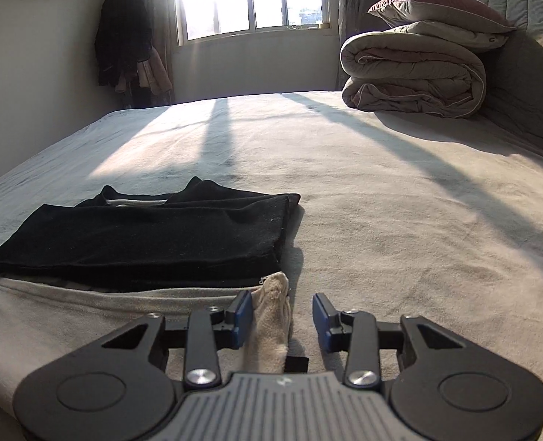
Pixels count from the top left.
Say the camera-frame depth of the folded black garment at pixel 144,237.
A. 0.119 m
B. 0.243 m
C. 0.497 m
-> B. 0.243 m
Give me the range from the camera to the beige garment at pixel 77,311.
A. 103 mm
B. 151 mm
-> B. 151 mm
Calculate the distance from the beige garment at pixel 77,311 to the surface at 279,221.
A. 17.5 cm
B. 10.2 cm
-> A. 17.5 cm
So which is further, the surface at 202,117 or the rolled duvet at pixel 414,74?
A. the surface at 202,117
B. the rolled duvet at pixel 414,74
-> A. the surface at 202,117
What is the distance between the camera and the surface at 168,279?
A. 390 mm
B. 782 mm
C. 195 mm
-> C. 195 mm
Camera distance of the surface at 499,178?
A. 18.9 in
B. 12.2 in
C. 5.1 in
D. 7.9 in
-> B. 12.2 in
